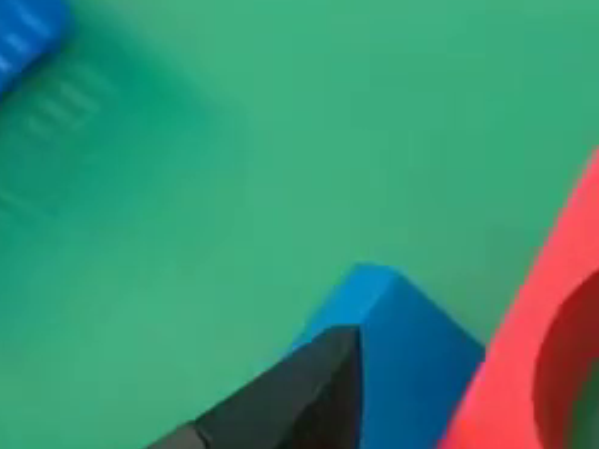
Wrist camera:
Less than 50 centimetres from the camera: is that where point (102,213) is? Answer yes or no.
Yes
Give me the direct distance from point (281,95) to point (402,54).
~3.2 centimetres
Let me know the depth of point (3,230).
~21.9 centimetres
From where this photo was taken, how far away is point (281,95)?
~19.7 centimetres
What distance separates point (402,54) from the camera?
~18.5 centimetres
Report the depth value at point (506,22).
~17.5 centimetres
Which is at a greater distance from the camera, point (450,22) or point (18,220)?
Point (18,220)
